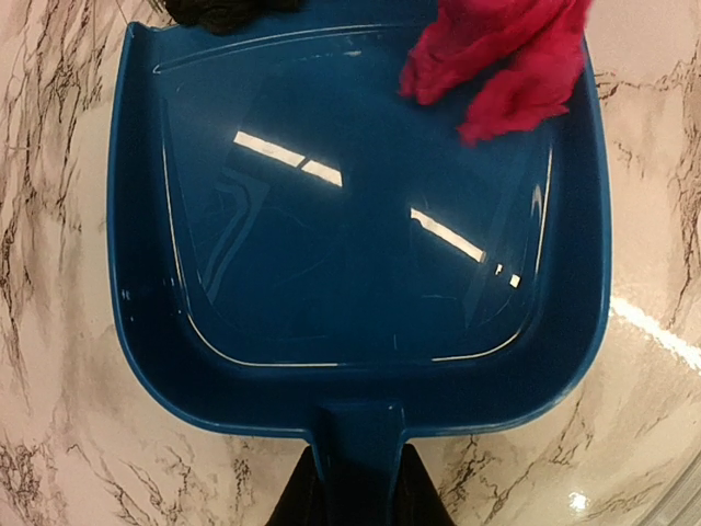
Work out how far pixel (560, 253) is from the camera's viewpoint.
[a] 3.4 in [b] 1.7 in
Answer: a
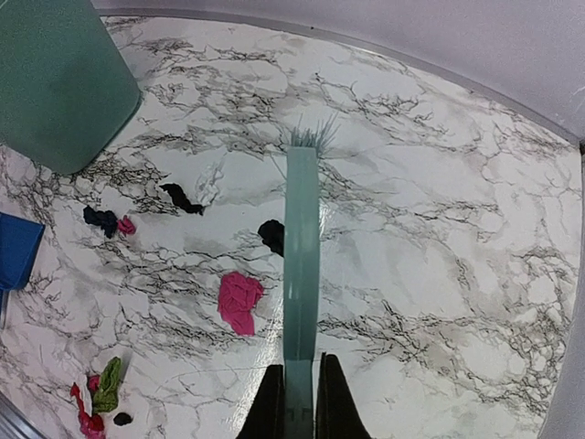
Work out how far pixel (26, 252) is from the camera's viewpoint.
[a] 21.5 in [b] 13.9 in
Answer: b
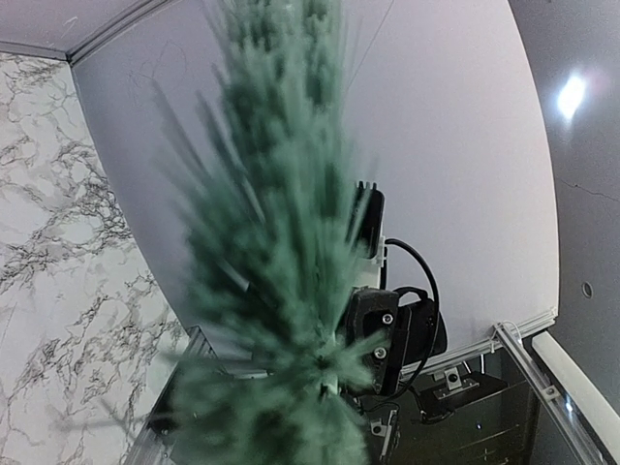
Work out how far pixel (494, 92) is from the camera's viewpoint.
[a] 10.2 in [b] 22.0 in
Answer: b
